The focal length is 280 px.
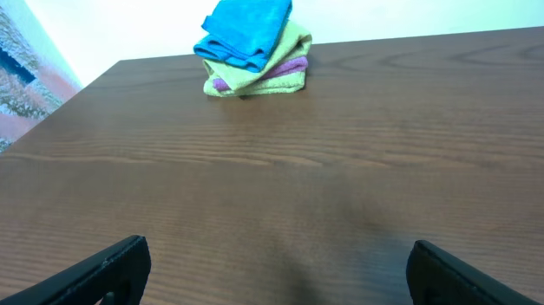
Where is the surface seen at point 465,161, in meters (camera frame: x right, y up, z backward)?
(0.203, -0.010, -0.290)

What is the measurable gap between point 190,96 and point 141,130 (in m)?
0.104

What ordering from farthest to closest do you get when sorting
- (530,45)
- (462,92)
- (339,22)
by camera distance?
(339,22)
(530,45)
(462,92)

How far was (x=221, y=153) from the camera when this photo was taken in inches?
14.41

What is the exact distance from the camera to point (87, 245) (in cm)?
29.1

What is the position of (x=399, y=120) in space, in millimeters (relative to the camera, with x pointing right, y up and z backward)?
(164, 42, -358)

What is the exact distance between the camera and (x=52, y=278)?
0.065 m

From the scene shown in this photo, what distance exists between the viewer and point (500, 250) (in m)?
0.219

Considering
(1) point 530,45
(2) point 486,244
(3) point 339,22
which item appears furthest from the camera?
(3) point 339,22

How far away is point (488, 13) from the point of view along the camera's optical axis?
0.508m

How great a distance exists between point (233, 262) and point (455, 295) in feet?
0.680

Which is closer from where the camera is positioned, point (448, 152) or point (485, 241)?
point (485, 241)

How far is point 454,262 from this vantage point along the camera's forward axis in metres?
0.074

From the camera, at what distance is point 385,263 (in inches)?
8.95

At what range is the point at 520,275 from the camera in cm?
20.4

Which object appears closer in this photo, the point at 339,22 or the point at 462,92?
the point at 462,92

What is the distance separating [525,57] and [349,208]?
39.5cm

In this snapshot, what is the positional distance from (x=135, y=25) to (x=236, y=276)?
637 millimetres

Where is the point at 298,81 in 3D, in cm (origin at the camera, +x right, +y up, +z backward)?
(4.1, 11.0, -43.9)

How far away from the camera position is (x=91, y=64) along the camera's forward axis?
2.445 feet

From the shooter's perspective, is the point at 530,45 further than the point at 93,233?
Yes

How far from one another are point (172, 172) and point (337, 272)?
0.230 meters

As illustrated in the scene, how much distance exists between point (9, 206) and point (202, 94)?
0.990 ft
